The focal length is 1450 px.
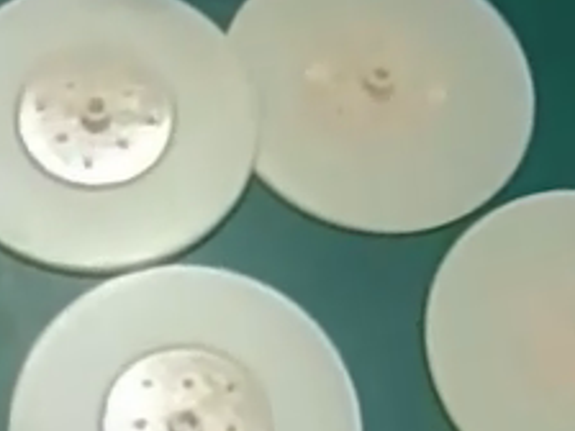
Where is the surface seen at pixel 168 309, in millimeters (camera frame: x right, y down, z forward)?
(-31, 24, 371)

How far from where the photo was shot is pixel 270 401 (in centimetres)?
36.6

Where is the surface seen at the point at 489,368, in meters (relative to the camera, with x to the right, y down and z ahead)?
(0.052, 0.039, 0.378)

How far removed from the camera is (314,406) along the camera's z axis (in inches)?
14.43

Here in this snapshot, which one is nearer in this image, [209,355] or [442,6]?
[209,355]

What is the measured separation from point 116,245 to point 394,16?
0.338ft

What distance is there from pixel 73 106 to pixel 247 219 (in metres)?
0.056

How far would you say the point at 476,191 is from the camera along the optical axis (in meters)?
0.398

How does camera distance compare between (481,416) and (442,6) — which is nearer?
(481,416)

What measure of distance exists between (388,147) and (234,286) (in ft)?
0.197

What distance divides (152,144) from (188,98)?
1.7cm

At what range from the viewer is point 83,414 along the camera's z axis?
358 millimetres

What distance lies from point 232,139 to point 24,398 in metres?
0.092

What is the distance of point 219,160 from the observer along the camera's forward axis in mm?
393

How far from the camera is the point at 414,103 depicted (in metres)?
0.405

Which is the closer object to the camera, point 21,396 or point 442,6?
point 21,396

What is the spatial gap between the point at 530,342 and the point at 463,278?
0.024 m

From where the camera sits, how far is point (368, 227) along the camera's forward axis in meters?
0.392

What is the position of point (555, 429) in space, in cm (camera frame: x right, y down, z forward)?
(6.7, 5.4, 37.2)

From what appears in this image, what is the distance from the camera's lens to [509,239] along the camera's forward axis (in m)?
0.393

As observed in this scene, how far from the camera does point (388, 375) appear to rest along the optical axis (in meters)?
0.376
